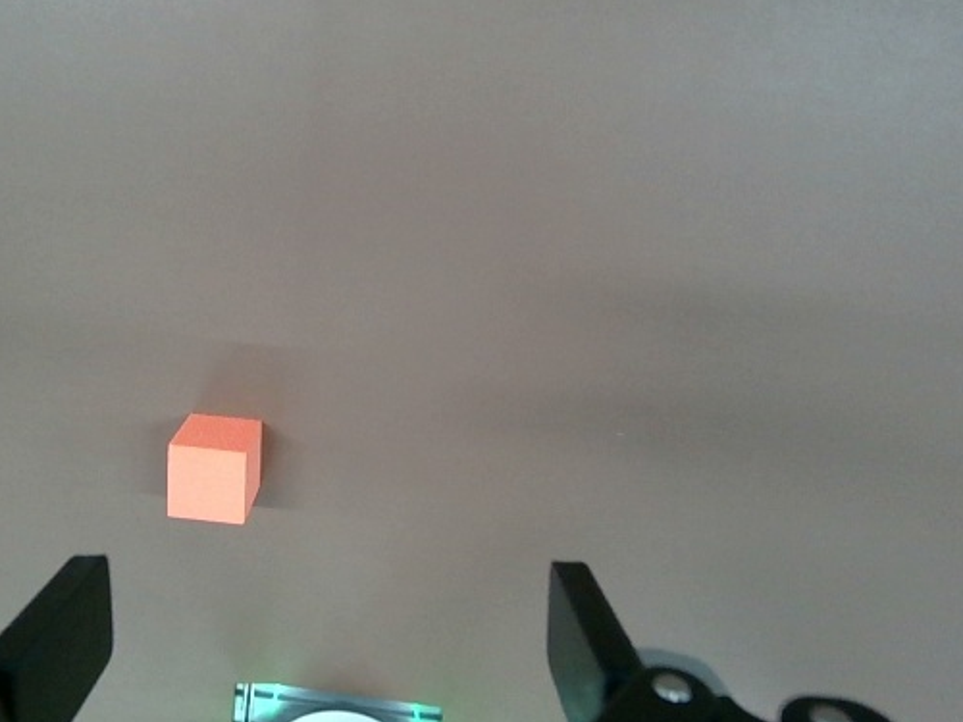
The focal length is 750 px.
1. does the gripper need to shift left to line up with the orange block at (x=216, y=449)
yes
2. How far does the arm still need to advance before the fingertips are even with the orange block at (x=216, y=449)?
394mm
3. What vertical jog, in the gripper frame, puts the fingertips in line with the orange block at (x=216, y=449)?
97mm down
